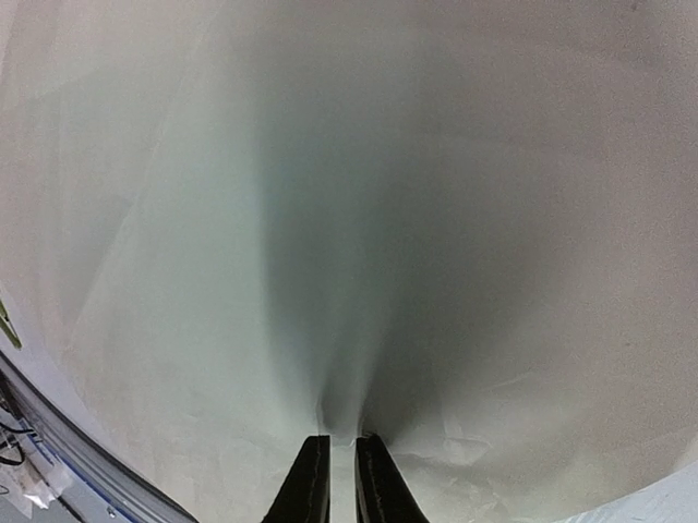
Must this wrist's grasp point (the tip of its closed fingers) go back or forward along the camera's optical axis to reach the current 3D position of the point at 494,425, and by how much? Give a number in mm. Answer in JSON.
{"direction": "back", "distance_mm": 19}

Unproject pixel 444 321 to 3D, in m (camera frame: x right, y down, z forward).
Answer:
(0.020, 0.012, 0.070)

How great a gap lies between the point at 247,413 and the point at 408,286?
0.070 metres

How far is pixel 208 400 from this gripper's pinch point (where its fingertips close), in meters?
0.050

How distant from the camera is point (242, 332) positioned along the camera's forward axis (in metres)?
0.093

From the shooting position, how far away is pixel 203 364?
4.19 inches

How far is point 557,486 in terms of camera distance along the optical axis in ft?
0.245

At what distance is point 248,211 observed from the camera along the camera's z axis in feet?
0.257

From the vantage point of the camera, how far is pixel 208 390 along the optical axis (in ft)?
0.365

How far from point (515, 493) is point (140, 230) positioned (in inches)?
5.01

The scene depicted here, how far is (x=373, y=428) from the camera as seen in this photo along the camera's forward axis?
0.287ft

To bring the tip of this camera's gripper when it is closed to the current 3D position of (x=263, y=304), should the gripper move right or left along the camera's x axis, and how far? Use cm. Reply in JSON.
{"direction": "left", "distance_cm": 2.0}

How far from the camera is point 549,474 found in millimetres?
74

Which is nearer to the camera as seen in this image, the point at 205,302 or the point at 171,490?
the point at 205,302

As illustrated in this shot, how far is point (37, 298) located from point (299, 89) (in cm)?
19.1

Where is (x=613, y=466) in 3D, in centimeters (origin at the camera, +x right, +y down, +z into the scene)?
(6.7, 5.1, 6.6)

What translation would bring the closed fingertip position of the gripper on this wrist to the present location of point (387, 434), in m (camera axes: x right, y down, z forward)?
(0.009, -0.008, -0.007)

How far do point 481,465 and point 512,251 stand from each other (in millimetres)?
57

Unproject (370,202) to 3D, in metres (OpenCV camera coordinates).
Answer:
(0.005, -0.011, 0.067)

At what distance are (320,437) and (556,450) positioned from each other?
59mm

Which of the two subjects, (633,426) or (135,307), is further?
(135,307)

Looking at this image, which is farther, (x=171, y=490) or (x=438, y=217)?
(x=171, y=490)

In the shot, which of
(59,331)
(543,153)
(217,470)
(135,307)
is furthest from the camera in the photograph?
(59,331)

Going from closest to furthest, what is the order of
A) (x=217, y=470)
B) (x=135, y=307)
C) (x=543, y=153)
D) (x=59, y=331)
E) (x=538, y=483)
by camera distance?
(x=543, y=153)
(x=538, y=483)
(x=135, y=307)
(x=217, y=470)
(x=59, y=331)

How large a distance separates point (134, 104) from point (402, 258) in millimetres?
78

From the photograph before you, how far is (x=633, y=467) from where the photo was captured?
0.064m

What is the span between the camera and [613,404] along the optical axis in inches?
2.44
